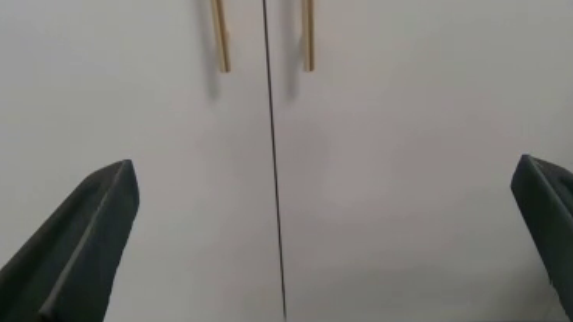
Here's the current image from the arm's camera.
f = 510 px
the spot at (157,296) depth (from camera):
29.9 inches
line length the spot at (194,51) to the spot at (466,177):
14.0 inches
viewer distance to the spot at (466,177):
24.5 inches
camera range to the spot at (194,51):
20.5 inches
